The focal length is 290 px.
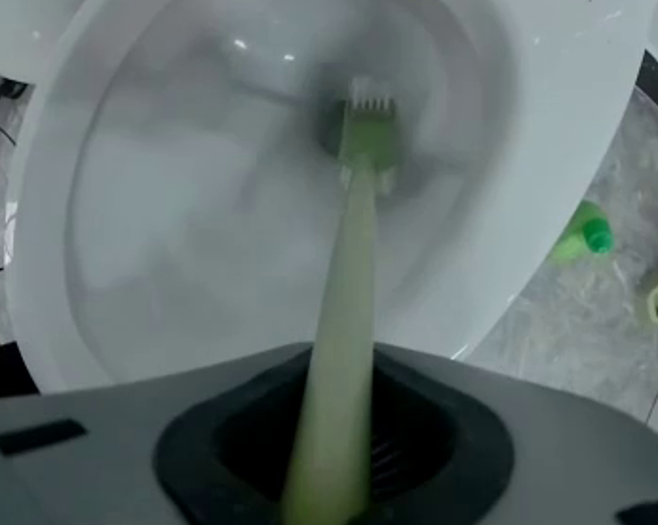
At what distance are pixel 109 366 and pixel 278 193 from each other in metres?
0.243

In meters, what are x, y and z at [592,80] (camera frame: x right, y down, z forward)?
(0.133, -0.085, 0.092)

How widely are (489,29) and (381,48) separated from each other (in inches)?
6.78

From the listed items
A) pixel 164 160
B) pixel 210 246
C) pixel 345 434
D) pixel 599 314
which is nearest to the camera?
pixel 345 434

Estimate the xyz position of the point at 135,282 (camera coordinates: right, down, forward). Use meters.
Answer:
(-0.189, 0.025, 0.259)

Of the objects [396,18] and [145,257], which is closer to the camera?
[396,18]

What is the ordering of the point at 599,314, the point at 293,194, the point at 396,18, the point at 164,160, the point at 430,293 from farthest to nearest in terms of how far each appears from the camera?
the point at 599,314 → the point at 293,194 → the point at 164,160 → the point at 396,18 → the point at 430,293

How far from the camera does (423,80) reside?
231 millimetres

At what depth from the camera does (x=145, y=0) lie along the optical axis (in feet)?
0.479

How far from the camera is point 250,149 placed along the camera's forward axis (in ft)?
1.015

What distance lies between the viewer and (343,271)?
0.111m

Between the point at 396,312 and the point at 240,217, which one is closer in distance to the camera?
the point at 396,312

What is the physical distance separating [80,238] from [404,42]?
0.348 meters

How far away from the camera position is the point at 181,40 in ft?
0.648

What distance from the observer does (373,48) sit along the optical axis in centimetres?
24.8

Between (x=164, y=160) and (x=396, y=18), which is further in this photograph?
(x=164, y=160)

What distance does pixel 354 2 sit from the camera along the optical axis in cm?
21.0

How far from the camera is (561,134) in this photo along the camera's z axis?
10.0 centimetres

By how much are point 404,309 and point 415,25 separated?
9.68 inches

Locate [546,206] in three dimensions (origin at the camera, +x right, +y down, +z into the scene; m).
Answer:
(0.096, -0.021, 0.106)

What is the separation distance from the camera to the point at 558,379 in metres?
0.479

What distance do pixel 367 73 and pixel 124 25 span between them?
0.823 feet

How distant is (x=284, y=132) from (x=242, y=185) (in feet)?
0.279
